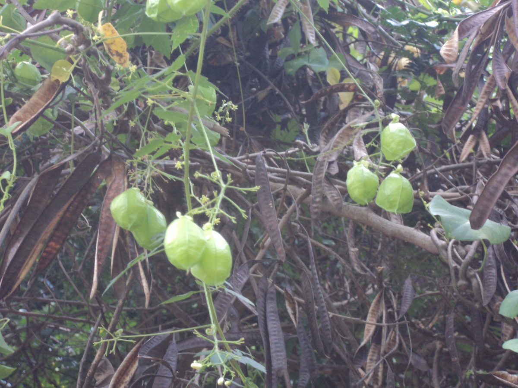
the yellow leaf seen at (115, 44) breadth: 2 cm.
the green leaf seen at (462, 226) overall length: 9 cm.
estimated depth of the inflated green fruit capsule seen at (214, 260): 45 cm.
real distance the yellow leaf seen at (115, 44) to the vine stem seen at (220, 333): 29 cm.
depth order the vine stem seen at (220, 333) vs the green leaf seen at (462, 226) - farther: The green leaf.
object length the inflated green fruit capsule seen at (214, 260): 4 cm.
